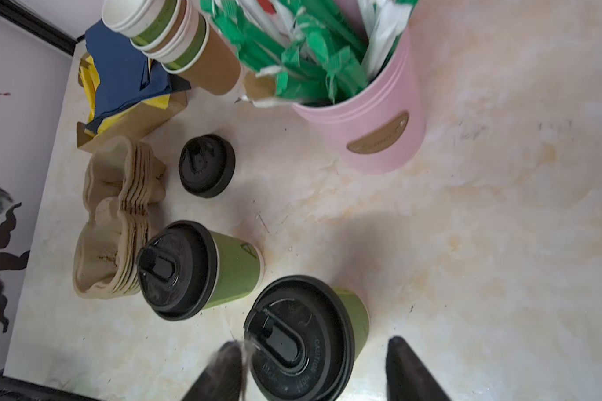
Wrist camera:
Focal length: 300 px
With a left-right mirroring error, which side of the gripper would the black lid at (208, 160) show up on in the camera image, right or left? right
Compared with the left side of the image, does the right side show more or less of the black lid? less
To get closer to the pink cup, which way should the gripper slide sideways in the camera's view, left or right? right
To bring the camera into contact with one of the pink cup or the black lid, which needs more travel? the black lid
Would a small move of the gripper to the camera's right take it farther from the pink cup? no
